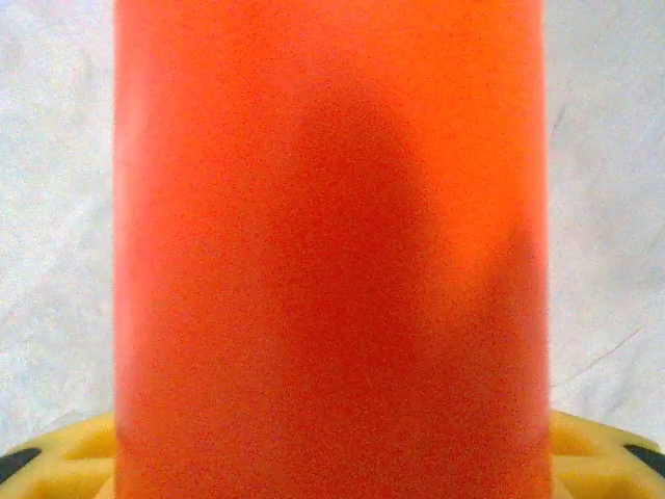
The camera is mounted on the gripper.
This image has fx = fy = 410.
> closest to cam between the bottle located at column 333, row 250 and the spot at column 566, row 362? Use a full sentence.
Of the spot at column 566, row 362 and the bottle located at column 333, row 250, the one nearer the lens is the bottle located at column 333, row 250.
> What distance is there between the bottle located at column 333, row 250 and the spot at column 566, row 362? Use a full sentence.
The straight-line distance between the bottle located at column 333, row 250 and the spot at column 566, row 362 is 0.172 metres.
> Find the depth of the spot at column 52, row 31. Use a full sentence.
The depth at the spot at column 52, row 31 is 0.311 metres.
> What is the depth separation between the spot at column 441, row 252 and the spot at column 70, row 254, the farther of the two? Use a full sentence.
Relative to the spot at column 441, row 252, the spot at column 70, row 254 is further back by 0.205 metres.
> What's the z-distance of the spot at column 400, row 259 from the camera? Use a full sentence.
Relative to the camera, the spot at column 400, row 259 sits at a depth of 0.047 metres.
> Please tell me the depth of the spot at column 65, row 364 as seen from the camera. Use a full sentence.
The z-distance from the camera to the spot at column 65, row 364 is 0.235 metres.
